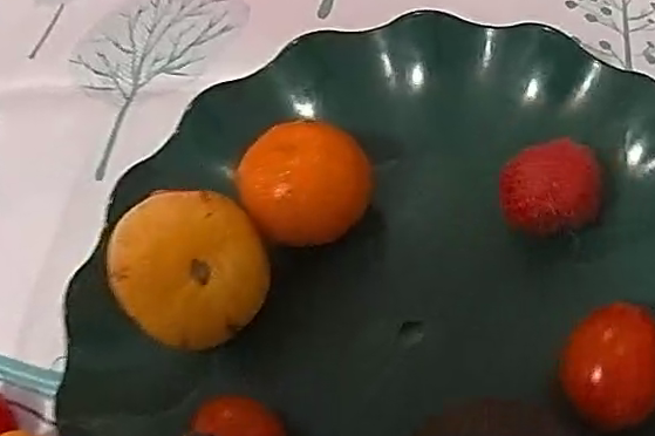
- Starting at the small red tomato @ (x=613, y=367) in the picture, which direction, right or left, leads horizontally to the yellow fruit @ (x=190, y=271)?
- Left
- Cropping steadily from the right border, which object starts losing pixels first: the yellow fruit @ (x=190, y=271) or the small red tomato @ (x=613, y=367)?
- The small red tomato
